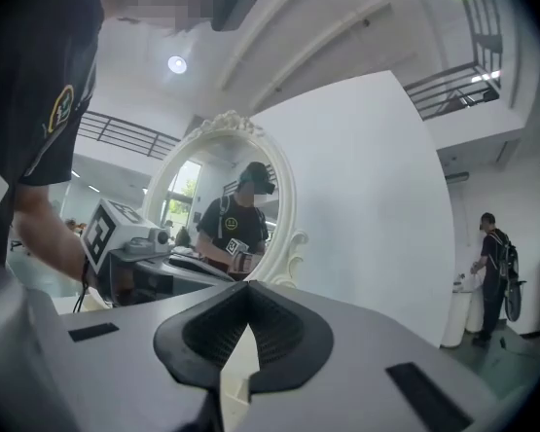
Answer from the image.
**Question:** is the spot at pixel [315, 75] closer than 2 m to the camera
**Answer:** Nope.

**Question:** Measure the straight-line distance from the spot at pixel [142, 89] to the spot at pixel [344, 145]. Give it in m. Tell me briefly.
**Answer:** That's roughly 5.51 m.

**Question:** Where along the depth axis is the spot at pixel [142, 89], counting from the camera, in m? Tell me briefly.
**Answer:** That's 2.44 m.

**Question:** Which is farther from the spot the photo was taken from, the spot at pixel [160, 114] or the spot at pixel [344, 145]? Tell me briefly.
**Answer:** The spot at pixel [160, 114], by depth.

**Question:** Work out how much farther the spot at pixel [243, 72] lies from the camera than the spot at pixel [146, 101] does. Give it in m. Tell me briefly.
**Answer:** 0.71 m more distance.

